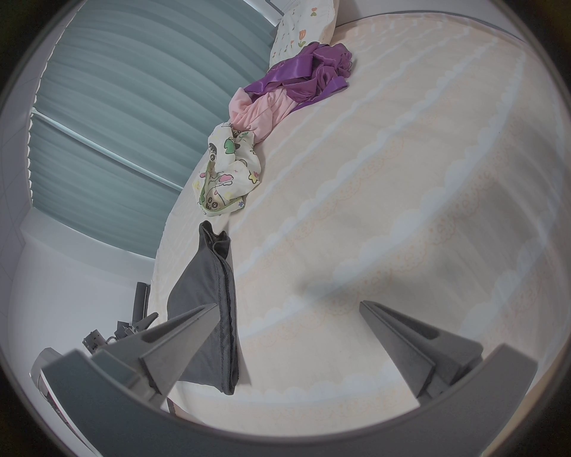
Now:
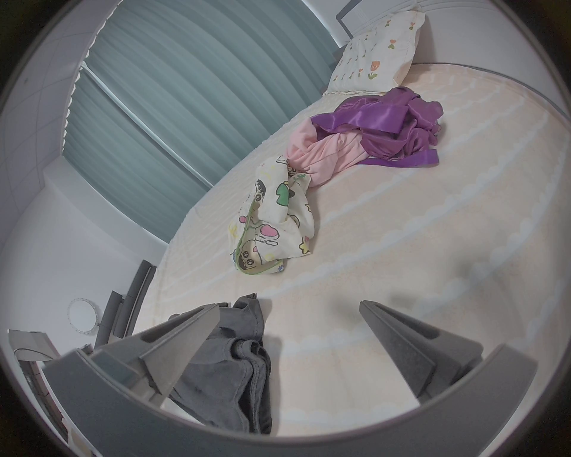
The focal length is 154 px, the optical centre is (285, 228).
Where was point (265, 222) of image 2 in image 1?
[221, 173]
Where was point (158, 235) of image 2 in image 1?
[145, 254]
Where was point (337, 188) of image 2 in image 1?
[276, 134]
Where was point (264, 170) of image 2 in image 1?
[213, 135]
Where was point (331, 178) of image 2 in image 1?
[271, 130]
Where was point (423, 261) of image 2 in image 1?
[338, 145]
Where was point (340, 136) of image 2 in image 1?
[269, 94]
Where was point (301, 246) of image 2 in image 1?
[250, 177]
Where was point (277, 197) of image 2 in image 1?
[225, 150]
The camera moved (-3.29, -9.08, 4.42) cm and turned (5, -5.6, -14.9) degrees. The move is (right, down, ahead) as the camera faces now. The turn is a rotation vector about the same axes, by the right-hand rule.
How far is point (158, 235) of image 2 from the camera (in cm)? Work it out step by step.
Same point in image 1: (145, 254)
Lens distortion: too large to triangulate
Depth by eye ≈ 209.4 cm
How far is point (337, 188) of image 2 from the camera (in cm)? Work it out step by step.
Same point in image 1: (276, 134)
Lens distortion: too large to triangulate
Depth by eye ≈ 25.1 cm
